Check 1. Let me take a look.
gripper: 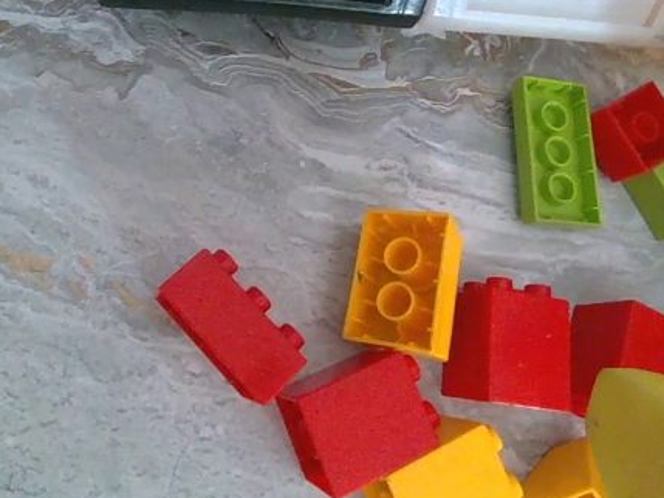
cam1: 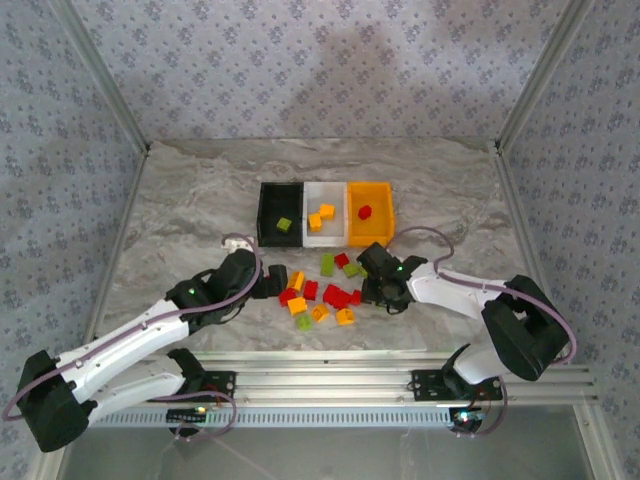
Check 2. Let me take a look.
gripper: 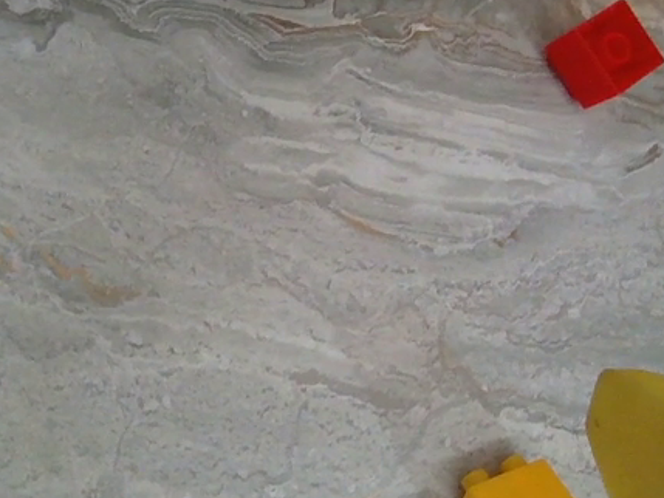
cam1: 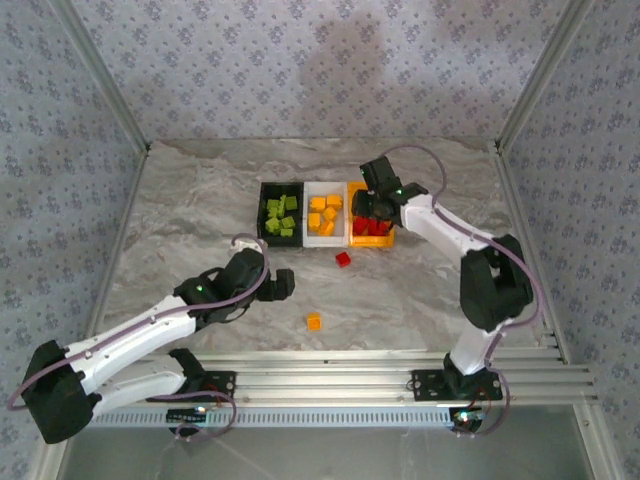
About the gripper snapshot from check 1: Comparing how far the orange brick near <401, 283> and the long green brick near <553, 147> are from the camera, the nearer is the orange brick.
